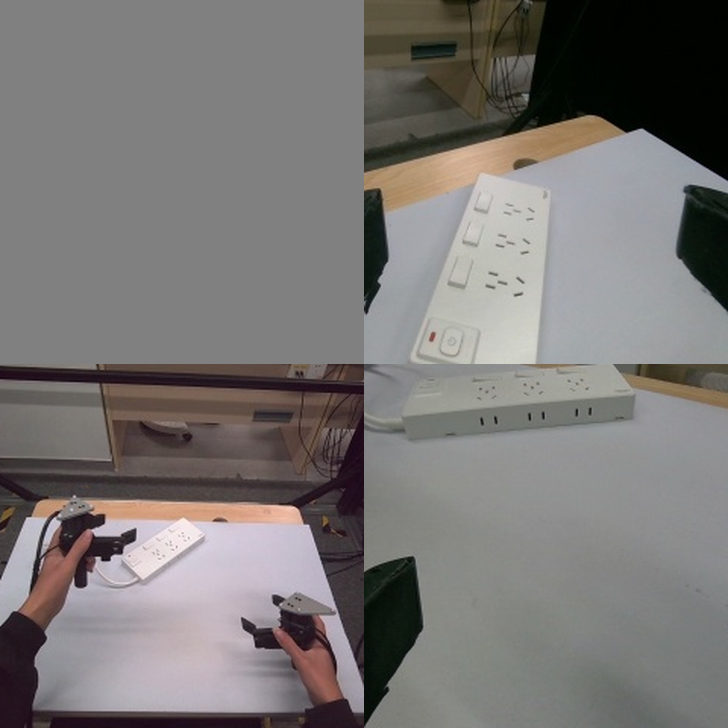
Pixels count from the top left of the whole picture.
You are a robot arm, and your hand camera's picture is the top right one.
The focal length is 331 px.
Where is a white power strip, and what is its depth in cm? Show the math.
Pixel: (485, 272)
Edge pixels: (443, 268), (544, 278)
Span in pixels = √((544 - 443)² + (278 - 268)²) = 101 px
Real span ≈ 8.6 cm
Distance from the camera = focal length · real span / span in pixels = 331 · 8.6 / 101 = 28.2 cm
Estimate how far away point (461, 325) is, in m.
0.237
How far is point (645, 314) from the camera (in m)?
0.298
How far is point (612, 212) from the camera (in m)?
0.400
